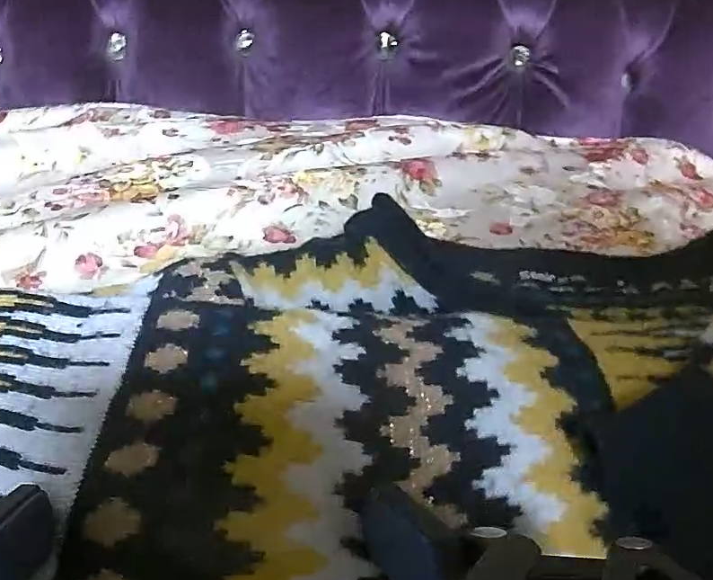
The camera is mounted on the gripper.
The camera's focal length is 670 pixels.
Could you estimate how far the spot at pixel x=620, y=278 is from the camera, in centimetres? No need to be exact. Tell me briefly.
Answer: The depth of the spot at pixel x=620, y=278 is 26 cm.
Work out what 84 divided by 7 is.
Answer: 84 divided by 7 is 12.
the depth at the purple tufted headboard seen at x=127, y=18, in centimetres? No need to be exact. Use a full sentence.
Answer: The purple tufted headboard seen at x=127, y=18 is at a depth of 41 cm.
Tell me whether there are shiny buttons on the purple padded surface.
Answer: Yes, there are
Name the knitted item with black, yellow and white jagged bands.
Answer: A sweater
Is the spot at pixel x=270, y=46 more than 80 cm from where the picture was taken? True or false?
Answer: False.
For this image, determine the depth of the zigzag sweater seen at x=352, y=396. (in centimetres) No need to be exact. Use a full sentence.
Answer: The zigzag sweater seen at x=352, y=396 appears at a camera distance of 17 cm.
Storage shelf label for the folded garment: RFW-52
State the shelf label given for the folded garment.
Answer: The shelf label for the folded garment is RFW-52.
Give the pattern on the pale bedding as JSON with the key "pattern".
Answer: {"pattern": "floral"}
